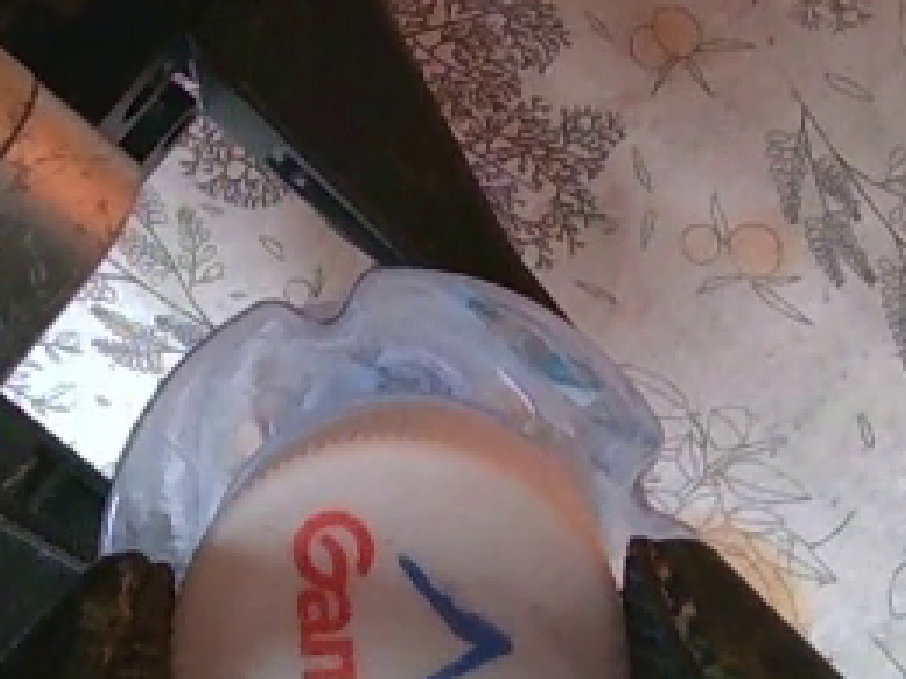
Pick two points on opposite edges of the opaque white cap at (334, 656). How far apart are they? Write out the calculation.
Real size ≈ 3.0 cm
Edge pixels: (176, 656), (620, 656)
Size in the image = 620 - 176 = 444 px
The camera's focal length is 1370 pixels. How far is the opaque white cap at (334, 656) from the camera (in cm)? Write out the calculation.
Distance from the camera = focal length * real size / size in the image = 1370 * 3.0 / 444 = 9.3 cm
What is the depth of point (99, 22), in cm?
14.7
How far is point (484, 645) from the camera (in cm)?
9.1
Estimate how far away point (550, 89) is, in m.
0.280
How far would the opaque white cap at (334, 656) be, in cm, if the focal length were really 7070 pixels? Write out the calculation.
Distance from the camera = focal length * real size / size in the image = 7070 * 3.0 / 444 = 47.8 cm
